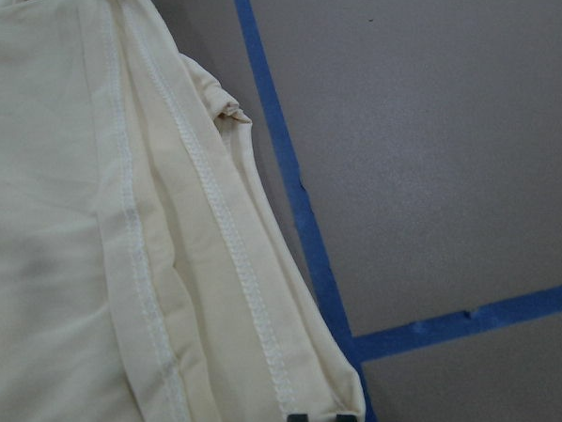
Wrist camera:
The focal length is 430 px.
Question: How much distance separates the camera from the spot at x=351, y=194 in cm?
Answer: 20.8 cm.

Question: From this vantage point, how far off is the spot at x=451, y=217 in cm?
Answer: 19.7 cm.

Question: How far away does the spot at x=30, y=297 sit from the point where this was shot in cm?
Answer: 20.0 cm.

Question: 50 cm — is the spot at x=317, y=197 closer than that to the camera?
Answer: Yes.

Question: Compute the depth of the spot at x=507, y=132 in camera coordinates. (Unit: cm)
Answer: 21.6 cm.

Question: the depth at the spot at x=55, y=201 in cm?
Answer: 22.5 cm.

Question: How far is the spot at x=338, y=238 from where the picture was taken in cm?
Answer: 19.8 cm.

